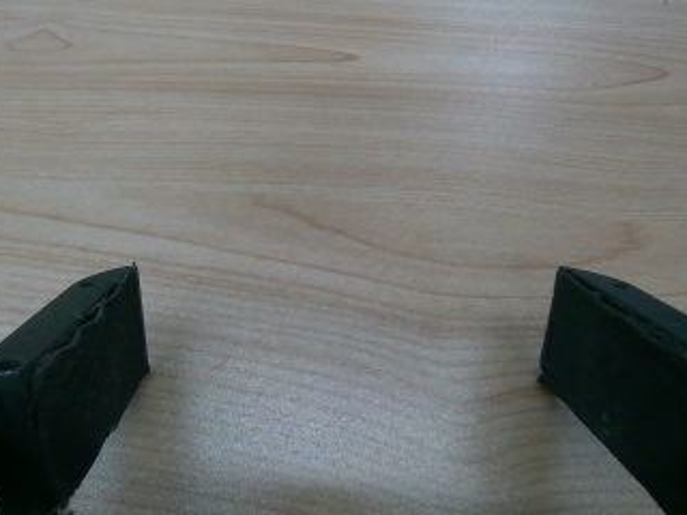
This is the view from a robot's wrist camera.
Q1. Determine whether pixel x=640, y=228 is located at a distance greater than 9 cm from the camera.
A1. Yes.

Q2. How far away does pixel x=106, y=455 sit from the point where this was shot, in cm? No need to be exact.
A2. 9 cm.

Q3. Less than 6 cm between the lens and pixel x=539, y=443?
A3. No.

Q4. Given pixel x=119, y=346 and pixel x=104, y=71, return the one closer to the camera.
A4. Pixel x=119, y=346.

Q5. How far is pixel x=539, y=443 located from pixel x=104, y=71, in cm? No need to be exact.
A5. 15 cm.

Q6. Guess how far pixel x=119, y=468 is from the lens. [cm] No need to be exact.
A6. 9 cm.

Q7. If I'm looking through this camera, how far away is pixel x=366, y=39, in cm? No need to be exact.
A7. 15 cm.

